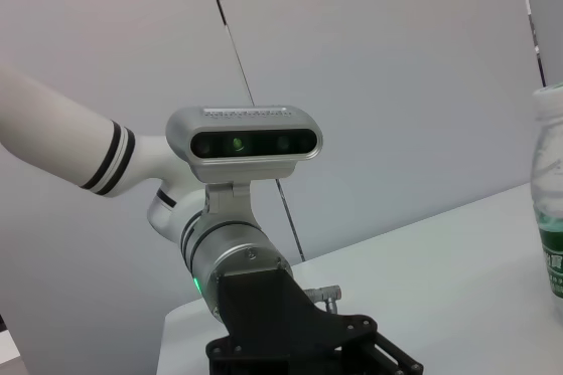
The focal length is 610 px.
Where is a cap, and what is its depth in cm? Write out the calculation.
Position in the image: (558, 100)
Opposite edges: (555, 84), (562, 114)
Size in the image = sqrt((562 - 555)**2 + (114 - 84)**2) = 31 px
Physical size ~ 2.0 cm
Depth = focal length * physical size / size in the image = 610 * 2.0 / 31 = 39.4 cm
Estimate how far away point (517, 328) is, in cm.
49.3
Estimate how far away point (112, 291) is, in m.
0.814
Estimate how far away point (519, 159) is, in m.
0.888
